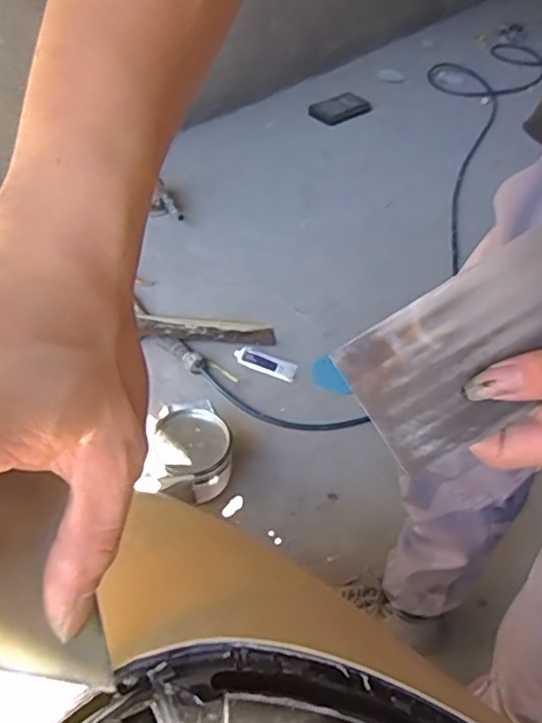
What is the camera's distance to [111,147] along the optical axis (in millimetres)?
227

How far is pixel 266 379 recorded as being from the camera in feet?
4.369

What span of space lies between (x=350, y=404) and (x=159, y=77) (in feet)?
3.532

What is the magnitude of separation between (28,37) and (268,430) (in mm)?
995

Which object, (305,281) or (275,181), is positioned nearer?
(305,281)

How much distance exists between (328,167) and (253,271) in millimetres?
550

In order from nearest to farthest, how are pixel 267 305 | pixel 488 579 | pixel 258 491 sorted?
pixel 488 579 → pixel 258 491 → pixel 267 305

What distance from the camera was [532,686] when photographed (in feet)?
1.736

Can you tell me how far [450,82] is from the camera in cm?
242.9

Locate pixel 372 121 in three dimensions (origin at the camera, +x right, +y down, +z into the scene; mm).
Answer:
(358, -848, 2193)

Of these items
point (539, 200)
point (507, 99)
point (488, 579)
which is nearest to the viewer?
point (539, 200)

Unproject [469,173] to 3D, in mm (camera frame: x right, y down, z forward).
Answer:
(630, -597, 1975)

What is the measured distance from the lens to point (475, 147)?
6.961ft

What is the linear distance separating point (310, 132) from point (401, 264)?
686mm

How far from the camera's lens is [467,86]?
7.930 feet

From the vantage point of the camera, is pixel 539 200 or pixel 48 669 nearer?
pixel 48 669

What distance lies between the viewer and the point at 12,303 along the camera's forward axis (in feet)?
0.622

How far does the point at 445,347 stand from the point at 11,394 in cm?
19.3

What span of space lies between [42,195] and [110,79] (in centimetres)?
5.3

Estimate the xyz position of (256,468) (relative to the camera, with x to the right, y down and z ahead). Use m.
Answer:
(-0.027, 0.206, 1.190)

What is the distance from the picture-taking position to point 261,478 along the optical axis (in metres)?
1.175

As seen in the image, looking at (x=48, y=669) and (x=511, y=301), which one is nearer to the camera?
(x=48, y=669)

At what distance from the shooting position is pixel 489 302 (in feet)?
0.929
